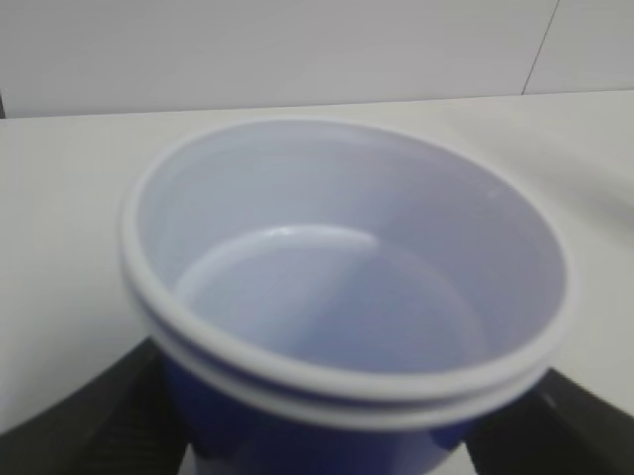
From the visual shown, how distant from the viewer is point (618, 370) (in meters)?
0.185

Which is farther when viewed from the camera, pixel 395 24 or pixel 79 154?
pixel 395 24

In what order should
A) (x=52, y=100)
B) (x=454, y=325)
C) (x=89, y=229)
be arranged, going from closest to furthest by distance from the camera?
(x=454, y=325) < (x=89, y=229) < (x=52, y=100)

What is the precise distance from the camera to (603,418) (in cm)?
7.4

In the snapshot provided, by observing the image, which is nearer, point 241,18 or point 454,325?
point 454,325

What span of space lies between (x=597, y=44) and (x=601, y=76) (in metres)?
0.041

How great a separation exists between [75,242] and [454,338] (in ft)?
0.513

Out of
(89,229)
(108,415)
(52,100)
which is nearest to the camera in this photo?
(108,415)

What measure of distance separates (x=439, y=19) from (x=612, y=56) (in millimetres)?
221

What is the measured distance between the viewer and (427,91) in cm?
39.0

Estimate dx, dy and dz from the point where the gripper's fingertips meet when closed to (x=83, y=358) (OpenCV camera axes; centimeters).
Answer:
(-7.6, 1.2, 3.6)

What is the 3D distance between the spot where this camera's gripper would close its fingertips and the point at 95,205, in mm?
146

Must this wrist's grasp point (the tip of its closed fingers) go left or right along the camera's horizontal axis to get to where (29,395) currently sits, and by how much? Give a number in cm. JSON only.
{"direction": "left", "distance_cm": 8.6}

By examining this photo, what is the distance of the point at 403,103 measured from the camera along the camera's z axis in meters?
0.374

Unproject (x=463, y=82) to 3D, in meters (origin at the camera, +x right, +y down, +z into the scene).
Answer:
(0.119, -0.113, 0.399)

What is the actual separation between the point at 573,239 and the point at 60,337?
9.34 inches

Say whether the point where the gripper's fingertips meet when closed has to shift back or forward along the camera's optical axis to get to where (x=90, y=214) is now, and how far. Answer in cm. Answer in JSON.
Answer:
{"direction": "forward", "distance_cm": 9.3}

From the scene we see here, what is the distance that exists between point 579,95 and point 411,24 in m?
0.208

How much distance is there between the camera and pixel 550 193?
0.956ft

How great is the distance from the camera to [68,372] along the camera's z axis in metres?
0.151

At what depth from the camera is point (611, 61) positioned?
46.7 cm

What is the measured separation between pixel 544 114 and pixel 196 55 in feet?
0.913

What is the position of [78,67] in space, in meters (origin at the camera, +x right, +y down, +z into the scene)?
(-0.131, -0.085, 0.271)

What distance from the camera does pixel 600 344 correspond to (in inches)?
7.66

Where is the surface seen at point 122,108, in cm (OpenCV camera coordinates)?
(-11.6, -6.8, 29.4)

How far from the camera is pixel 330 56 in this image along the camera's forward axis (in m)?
0.334
